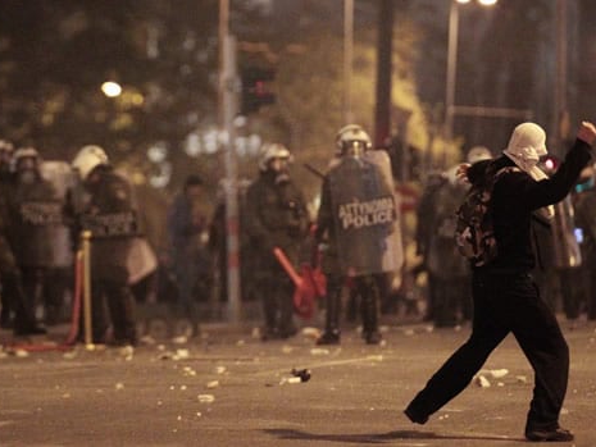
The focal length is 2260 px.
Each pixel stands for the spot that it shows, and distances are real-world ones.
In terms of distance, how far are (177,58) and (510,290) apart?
3932 cm

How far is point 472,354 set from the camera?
12.2m

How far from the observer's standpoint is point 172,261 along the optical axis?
27944 millimetres

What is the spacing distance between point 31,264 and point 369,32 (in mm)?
43060

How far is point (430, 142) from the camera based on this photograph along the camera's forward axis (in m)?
61.8

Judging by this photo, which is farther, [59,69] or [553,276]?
[59,69]

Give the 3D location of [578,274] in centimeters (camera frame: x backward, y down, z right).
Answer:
(-2794, 64, 348)

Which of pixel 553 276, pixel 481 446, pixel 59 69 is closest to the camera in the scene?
pixel 481 446

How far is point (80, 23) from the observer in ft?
148

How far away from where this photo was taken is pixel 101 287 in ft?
76.9

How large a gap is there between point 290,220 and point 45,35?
21.0m

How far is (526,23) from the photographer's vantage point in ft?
252

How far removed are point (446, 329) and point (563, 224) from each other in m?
2.01

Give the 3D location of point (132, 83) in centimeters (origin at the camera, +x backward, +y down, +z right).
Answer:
(-4717, -292, -346)

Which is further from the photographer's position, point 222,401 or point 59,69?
point 59,69

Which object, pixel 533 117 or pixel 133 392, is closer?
pixel 133 392

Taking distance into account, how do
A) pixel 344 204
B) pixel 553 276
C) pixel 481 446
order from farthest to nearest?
pixel 553 276 → pixel 344 204 → pixel 481 446

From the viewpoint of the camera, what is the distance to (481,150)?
26069mm

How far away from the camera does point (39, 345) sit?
2334 cm

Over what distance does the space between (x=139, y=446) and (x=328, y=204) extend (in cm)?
1124

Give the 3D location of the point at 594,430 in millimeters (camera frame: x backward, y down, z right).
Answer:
(-12306, 1133, 1615)

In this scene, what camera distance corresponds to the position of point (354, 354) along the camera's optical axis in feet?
67.5

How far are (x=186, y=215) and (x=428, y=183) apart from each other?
3184mm
